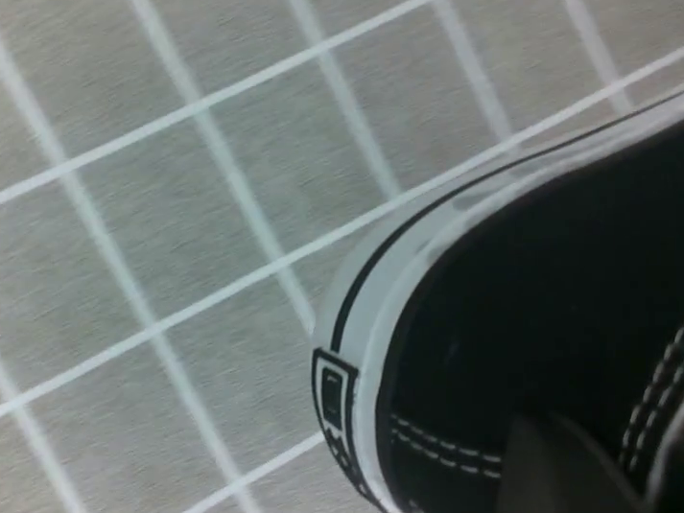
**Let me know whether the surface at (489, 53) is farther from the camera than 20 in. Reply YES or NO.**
NO.

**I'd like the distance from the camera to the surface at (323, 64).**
Its depth is about 9.8 in.

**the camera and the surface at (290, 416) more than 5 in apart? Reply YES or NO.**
YES.

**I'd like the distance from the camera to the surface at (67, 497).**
Roughly 8.6 in.

